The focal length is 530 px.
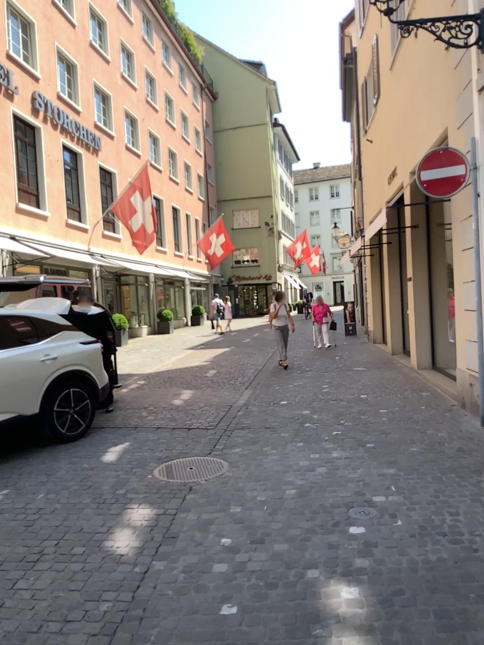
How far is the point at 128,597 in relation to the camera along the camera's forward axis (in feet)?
9.44

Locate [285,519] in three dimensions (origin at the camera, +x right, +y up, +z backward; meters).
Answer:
(0.29, -1.39, -3.74)

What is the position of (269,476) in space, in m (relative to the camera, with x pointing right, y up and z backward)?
(0.23, -1.35, -4.63)

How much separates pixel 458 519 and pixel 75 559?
2.48 m

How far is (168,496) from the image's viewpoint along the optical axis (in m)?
4.30

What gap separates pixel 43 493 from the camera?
4469 millimetres

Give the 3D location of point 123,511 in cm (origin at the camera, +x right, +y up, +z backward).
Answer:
(-90, -144, -403)

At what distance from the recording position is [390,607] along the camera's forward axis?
8.55 feet

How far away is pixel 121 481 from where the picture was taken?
467 cm

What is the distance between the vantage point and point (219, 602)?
9.10 feet

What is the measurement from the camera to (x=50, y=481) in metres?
4.76

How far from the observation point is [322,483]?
14.3ft

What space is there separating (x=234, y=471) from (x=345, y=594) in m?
2.17

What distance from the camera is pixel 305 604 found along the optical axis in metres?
2.68
